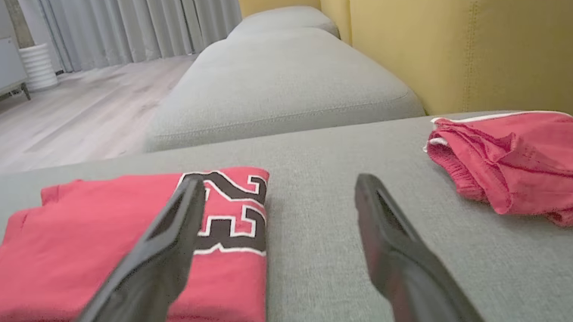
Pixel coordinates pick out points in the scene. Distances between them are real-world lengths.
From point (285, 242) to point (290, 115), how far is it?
1.407ft

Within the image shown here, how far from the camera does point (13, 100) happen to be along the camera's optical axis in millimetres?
2894

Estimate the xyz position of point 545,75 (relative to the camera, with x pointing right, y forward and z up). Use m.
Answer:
(0.411, 0.593, 0.135)

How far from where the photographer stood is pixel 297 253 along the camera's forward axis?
0.268 m

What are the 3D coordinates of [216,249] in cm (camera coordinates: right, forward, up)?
(-4.6, 24.3, -5.8)

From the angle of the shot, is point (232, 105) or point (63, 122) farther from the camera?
point (63, 122)

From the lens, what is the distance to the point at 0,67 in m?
2.537

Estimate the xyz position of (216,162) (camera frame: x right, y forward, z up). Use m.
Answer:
(-0.079, 0.421, -0.002)

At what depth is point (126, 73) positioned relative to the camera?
10.760 feet

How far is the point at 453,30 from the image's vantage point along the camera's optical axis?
614 mm

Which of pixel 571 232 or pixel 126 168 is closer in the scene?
pixel 571 232

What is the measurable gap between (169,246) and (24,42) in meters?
3.805

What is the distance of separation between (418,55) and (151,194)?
0.653 meters

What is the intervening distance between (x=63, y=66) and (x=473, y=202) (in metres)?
4.387

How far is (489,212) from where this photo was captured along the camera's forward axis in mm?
286

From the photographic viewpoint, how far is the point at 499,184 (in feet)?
0.909

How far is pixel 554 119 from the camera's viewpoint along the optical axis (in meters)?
0.364

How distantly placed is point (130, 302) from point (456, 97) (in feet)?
2.229

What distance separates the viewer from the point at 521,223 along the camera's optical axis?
0.272 metres

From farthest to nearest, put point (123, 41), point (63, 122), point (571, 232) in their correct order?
point (123, 41) → point (63, 122) → point (571, 232)

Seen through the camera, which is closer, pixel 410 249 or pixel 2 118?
pixel 410 249

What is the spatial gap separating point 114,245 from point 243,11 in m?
2.912

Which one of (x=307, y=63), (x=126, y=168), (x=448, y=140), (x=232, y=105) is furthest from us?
(x=307, y=63)
